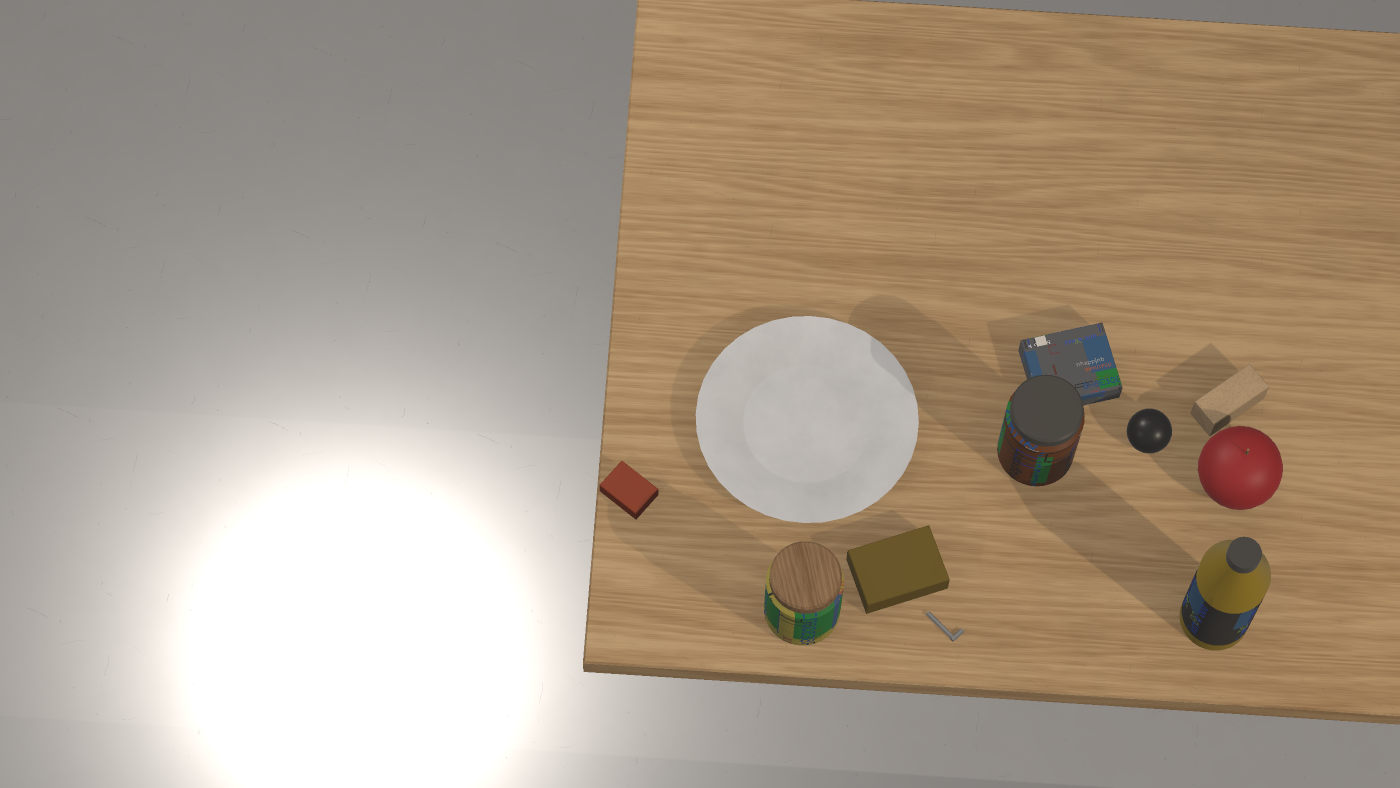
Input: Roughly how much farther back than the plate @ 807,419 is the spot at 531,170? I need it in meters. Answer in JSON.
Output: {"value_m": 0.96}
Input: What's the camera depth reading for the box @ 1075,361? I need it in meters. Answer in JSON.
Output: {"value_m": 3.13}
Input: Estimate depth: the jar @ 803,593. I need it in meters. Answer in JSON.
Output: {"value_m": 2.96}
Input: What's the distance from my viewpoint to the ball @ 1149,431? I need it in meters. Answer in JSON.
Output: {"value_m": 3.09}
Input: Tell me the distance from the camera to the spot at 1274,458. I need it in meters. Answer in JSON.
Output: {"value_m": 3.06}
